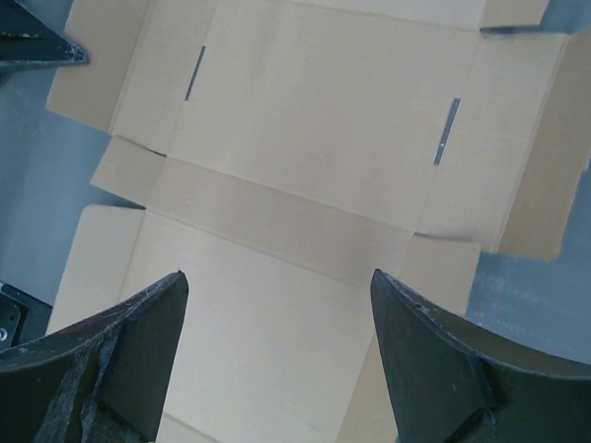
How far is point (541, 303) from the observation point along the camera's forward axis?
0.991 ft

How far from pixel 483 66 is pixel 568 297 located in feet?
0.655

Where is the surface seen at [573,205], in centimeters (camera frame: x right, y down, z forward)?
(21.7, -1.2, 30.4)

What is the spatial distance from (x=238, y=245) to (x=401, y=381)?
27.2 cm

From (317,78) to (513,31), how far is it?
0.557 ft

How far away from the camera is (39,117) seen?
45.1cm

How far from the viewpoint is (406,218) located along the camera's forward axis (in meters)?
0.334

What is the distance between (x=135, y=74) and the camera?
1.383ft

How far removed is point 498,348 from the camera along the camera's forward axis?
8.0cm

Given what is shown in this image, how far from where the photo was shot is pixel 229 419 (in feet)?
1.159

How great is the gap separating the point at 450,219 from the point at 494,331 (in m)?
0.096

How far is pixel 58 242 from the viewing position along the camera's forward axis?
16.78 inches

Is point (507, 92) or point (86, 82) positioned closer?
point (507, 92)

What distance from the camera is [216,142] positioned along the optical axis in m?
0.388

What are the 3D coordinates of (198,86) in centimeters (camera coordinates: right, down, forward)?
(-10.0, -14.0, 40.0)

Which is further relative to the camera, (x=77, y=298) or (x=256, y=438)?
(x=77, y=298)

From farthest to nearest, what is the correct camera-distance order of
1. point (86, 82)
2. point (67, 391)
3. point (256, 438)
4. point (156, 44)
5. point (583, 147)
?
1. point (156, 44)
2. point (86, 82)
3. point (256, 438)
4. point (583, 147)
5. point (67, 391)

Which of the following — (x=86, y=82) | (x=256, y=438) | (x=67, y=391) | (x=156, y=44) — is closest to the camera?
(x=67, y=391)

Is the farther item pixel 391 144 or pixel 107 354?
pixel 391 144

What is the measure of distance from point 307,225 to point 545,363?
28.9 cm

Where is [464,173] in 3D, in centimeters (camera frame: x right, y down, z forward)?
(14.1, -4.0, 32.6)

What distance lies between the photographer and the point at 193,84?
0.401m

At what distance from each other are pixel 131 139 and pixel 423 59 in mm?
304
